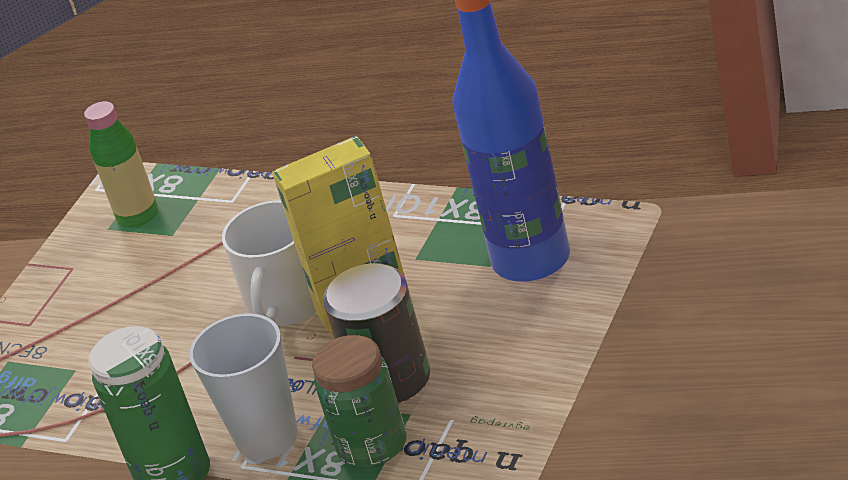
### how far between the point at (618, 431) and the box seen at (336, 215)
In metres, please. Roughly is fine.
0.3 m

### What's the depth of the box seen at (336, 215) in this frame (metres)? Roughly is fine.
1.8 m

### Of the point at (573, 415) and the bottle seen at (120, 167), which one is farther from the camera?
The bottle seen at (120, 167)

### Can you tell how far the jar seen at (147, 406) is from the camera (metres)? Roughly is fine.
1.7 m

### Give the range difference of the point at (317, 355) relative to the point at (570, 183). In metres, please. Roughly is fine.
-1.8 m

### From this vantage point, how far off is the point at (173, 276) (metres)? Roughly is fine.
2.0 m

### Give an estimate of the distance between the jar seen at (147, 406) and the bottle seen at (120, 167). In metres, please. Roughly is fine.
0.4 m

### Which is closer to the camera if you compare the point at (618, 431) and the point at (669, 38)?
The point at (618, 431)

